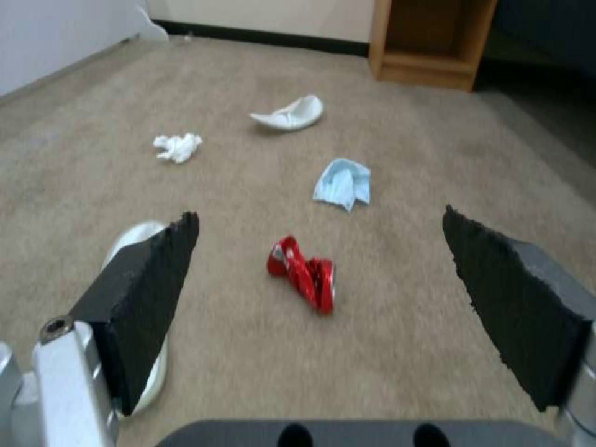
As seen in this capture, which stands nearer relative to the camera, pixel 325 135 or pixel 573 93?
pixel 325 135

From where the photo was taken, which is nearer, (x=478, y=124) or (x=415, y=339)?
(x=415, y=339)

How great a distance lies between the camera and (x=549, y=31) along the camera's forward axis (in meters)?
0.91

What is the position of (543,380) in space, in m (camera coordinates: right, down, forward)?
(0.063, 0.031, 0.078)

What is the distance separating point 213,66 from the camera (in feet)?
4.00

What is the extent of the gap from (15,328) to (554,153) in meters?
1.26

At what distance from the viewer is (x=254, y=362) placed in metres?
0.39

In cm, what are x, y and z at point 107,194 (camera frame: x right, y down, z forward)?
(-38.5, -4.2, 60.5)

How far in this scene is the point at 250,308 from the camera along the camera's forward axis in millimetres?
447

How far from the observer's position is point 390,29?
1.35 meters

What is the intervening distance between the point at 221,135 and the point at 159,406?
0.58 meters

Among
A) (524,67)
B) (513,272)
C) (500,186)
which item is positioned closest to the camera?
(513,272)

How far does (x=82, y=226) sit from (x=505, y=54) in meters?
1.71

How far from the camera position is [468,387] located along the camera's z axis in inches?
15.34

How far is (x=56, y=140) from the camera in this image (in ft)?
2.41

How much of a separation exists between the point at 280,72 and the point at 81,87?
689 millimetres

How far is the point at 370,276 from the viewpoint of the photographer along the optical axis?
510mm

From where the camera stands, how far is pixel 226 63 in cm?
125.9

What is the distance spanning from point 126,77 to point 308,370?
3.461ft

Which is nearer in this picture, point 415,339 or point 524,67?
point 415,339

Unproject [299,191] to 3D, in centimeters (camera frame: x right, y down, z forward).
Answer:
(0.2, -5.2, 66.5)

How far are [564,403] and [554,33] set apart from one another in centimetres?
117.0

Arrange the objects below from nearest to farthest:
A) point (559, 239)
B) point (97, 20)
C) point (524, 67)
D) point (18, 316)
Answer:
point (18, 316) → point (559, 239) → point (97, 20) → point (524, 67)
